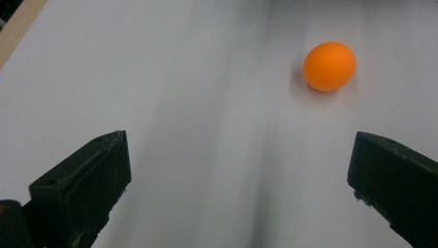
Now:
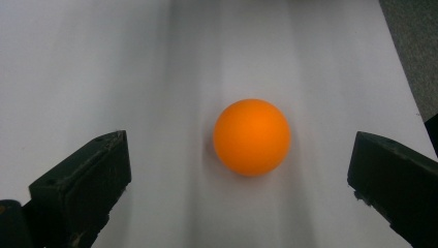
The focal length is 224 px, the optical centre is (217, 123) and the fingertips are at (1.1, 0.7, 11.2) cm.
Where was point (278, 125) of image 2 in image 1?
[347, 58]
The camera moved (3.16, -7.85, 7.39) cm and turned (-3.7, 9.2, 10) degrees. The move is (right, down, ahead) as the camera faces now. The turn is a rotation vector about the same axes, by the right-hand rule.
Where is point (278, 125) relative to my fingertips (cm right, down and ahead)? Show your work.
Match in image 1: (347, 58)
Lens distortion: small
With the camera's turn undone = (347, 58) rotated by (3.7, -9.2, -10) degrees = (292, 30)
Parallax in y = 30 − 125 = -95 px
Pixels from centre = 30 − 123 = -93 px
Depth = (focal length × move down − pixels from centre × move ahead) ÷ parallax = (224 × (-7.85) − (-93) × 7.39) ÷ (-95) = (-1758.4 − (-687.27)) ÷ (-95) = -1071.13 ÷ (-95) = 11.3 cm
Right of the camera = (x − centre x) × depth ÷ focal length = (278 − 217) × 11.3 ÷ 224 = 3.1 cm
Down from the camera = (y − centre y) × depth ÷ focal length = (125 − 123) × 11.3 ÷ 224 = 0.1 cm
Offset = (right, down, depth) − fingertips = (3.1, 0.1, 11.3) − (1.1, 0.7, 11.2) = (2.0, -0.6, 0.1) cm
Between the fingers? yes
